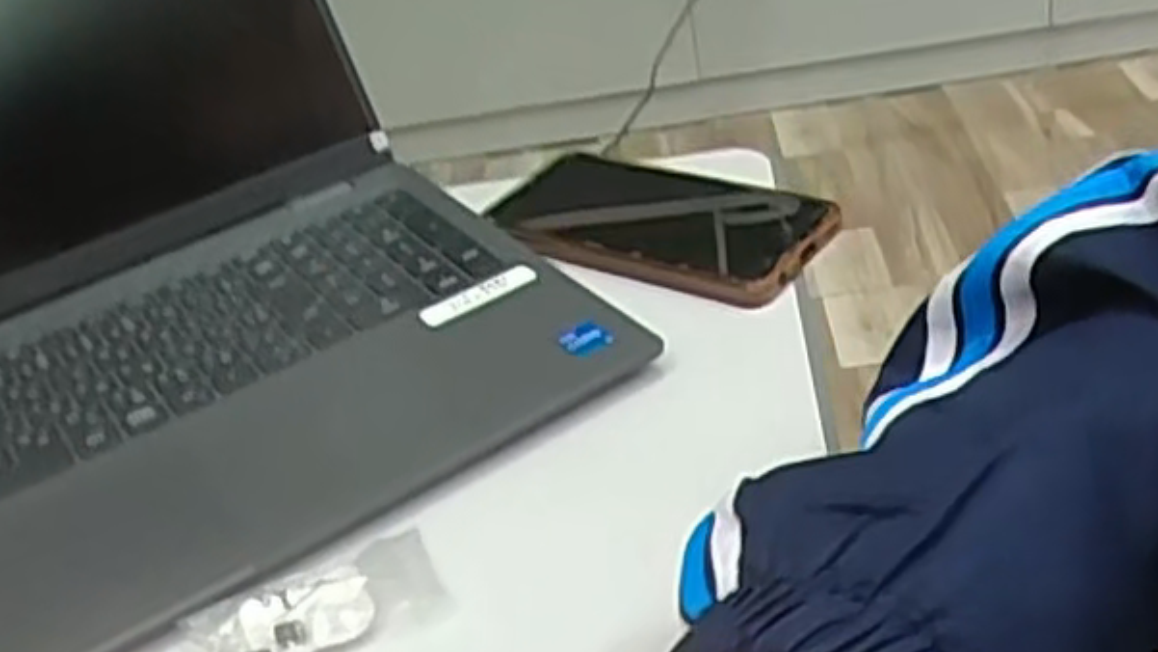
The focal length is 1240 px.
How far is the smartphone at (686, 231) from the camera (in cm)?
55.4
